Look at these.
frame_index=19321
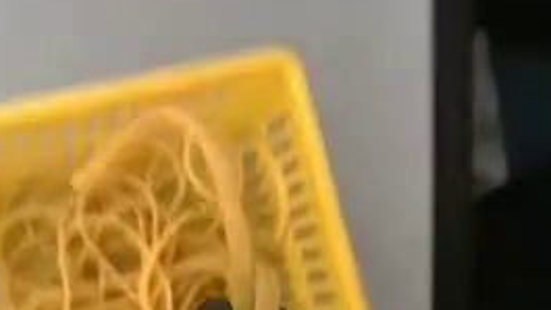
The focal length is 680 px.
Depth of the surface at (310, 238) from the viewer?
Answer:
~221 millimetres
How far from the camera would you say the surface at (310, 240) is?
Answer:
~221 millimetres
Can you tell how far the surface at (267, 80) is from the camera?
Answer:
~212 millimetres
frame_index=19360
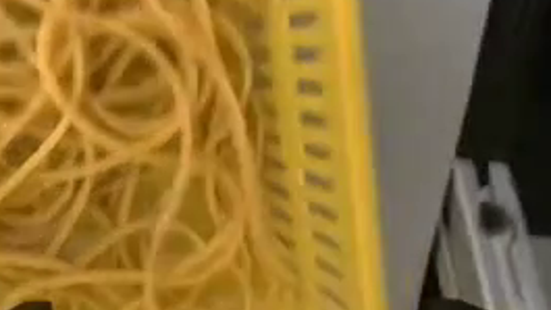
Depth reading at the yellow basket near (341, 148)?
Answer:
~144 millimetres
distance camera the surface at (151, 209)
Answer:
~170 millimetres
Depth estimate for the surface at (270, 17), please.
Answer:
~158 millimetres
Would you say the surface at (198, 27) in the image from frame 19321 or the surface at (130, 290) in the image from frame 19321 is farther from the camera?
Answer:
the surface at (198, 27) in the image from frame 19321
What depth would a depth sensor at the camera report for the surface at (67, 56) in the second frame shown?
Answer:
~144 millimetres
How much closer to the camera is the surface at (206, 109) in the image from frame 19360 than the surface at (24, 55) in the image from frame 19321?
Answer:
74 millimetres
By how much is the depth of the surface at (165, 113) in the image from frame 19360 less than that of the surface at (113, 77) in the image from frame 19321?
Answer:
90 millimetres
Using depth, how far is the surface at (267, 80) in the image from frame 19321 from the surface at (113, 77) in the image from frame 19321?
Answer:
~69 millimetres
